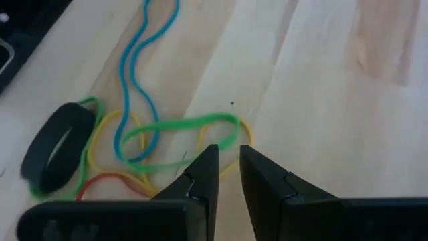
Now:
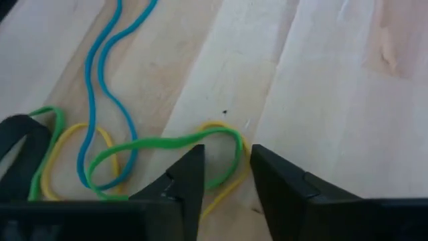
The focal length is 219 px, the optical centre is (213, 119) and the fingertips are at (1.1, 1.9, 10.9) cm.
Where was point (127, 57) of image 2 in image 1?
[153, 58]
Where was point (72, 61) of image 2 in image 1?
[109, 60]
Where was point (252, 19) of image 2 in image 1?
[254, 30]
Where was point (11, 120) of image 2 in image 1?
[64, 107]
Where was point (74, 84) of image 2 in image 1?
[111, 78]
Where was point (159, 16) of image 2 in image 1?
[179, 26]
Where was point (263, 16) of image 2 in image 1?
[263, 27]
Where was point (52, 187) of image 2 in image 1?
[95, 159]
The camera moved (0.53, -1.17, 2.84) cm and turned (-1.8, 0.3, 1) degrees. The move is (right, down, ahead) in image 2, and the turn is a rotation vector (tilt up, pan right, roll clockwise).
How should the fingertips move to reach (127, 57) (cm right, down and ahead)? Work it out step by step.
In image 1: (153, 58)
Lens distortion: small
Corrected for the turn = (153, 58) rotated by (1.8, -0.3, -1) degrees = (150, 52)
Parallax in x = 150 - 127 = 23 px
Pixels from centre = 150 - 213 = -63 px
Depth = (focal length × move right - pixels from centre × move ahead) / parallax = (219 × 0.53 - (-63) × 2.84) / 23 = (116.07 - (-178.92)) / 23 = 294.99 / 23 = 12.8 cm
Right of the camera = (x - centre x) × depth / focal length = (127 - 213) × 12.8 / 219 = -5.0 cm
Down from the camera = (y - centre y) × depth / focal length = (57 - 119) × 12.8 / 219 = -3.6 cm
Offset = (right, down, depth) - fingertips = (-5.0, -3.6, 12.8) - (1.1, 1.9, 10.9) = (-6.1, -5.5, 1.9) cm
Between the fingers? no
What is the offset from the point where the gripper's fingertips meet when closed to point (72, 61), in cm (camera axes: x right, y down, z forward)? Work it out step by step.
In image 1: (109, 60)
Lens distortion: small
Corrected for the turn = (109, 60) rotated by (1.8, -0.3, -1) degrees = (106, 54)
Parallax in x = 106 - 72 = 34 px
Pixels from centre = 106 - 213 = -107 px
Depth = (focal length × move right - pixels from centre × move ahead) / parallax = (219 × 0.53 - (-107) × 2.84) / 34 = (116.07 - (-303.88)) / 34 = 419.95 / 34 = 12.4 cm
Right of the camera = (x - centre x) × depth / focal length = (72 - 213) × 12.4 / 219 = -8.0 cm
Down from the camera = (y - centre y) × depth / focal length = (61 - 119) × 12.4 / 219 = -3.3 cm
Offset = (right, down, depth) - fingertips = (-8.0, -3.3, 12.4) - (1.1, 1.9, 10.9) = (-9.1, -5.2, 1.5) cm
Between the fingers? no
